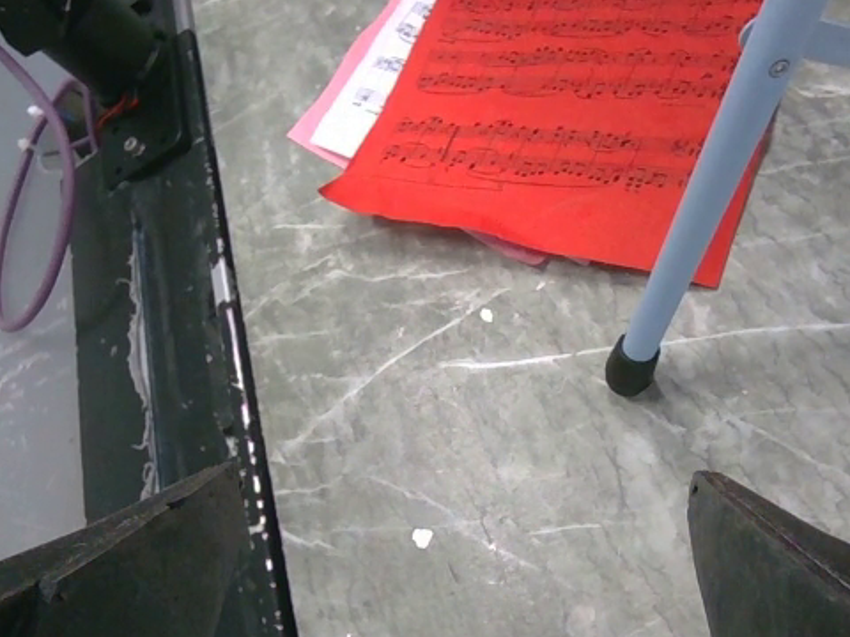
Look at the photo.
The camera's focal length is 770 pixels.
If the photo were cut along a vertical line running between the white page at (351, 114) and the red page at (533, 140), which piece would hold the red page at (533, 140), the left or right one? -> Right
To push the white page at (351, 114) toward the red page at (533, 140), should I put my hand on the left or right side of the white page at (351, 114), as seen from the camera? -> Left
